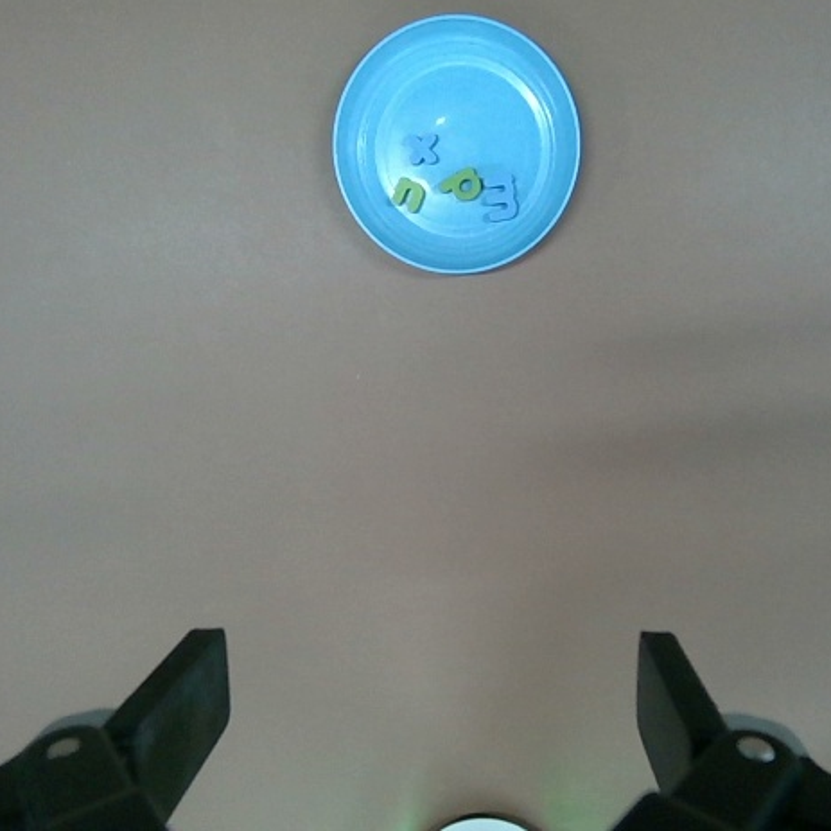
<question>Planning a pinch grasp on the blue plate seen at column 372, row 96: how wide is it?</question>
<answer>About 200 millimeters</answer>
<question>Guess how far the blue plate seen at column 372, row 96 is from the lens.</question>
<answer>About 561 millimeters</answer>
